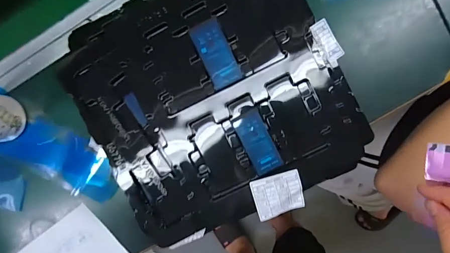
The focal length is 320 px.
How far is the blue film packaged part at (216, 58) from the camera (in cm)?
37.6
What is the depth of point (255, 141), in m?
0.39
